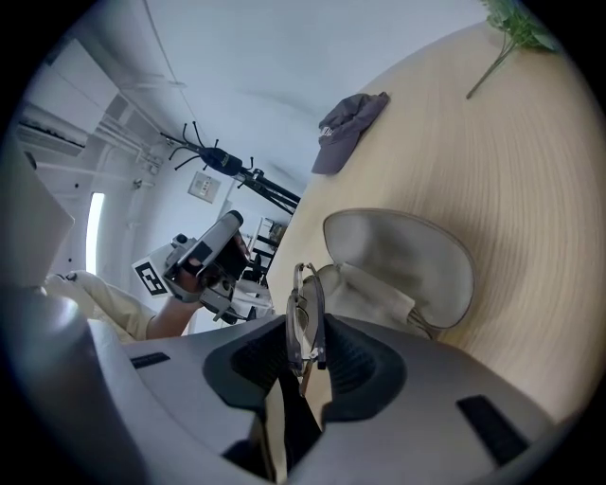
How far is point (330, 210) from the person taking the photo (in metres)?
0.31

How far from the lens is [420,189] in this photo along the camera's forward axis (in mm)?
138

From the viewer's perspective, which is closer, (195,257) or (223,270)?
(195,257)

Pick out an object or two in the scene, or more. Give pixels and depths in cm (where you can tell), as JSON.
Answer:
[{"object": "case", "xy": [402, 251], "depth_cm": 11.2}, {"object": "pale cloth", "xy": [370, 294], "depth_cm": 12.6}, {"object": "glasses", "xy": [306, 318]}]

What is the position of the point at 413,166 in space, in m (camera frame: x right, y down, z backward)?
(0.150, -0.107, -0.158)

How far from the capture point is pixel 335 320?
0.09 metres

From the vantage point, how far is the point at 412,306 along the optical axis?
90 millimetres

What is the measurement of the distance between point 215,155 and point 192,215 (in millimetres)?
2590

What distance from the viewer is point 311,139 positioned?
45.70 inches

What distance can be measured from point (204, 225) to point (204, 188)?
0.80 meters

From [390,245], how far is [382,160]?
190 millimetres

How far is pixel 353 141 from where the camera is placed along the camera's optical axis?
1.010 ft

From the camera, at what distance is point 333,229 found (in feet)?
0.57

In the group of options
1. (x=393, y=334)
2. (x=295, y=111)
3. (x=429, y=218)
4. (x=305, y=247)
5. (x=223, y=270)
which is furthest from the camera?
(x=295, y=111)

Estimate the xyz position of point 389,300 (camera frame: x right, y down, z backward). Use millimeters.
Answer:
(72, 49, -107)

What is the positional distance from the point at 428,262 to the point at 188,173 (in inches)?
151.09

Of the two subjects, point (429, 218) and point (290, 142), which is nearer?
point (429, 218)

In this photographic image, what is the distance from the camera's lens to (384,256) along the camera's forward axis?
0.13 meters
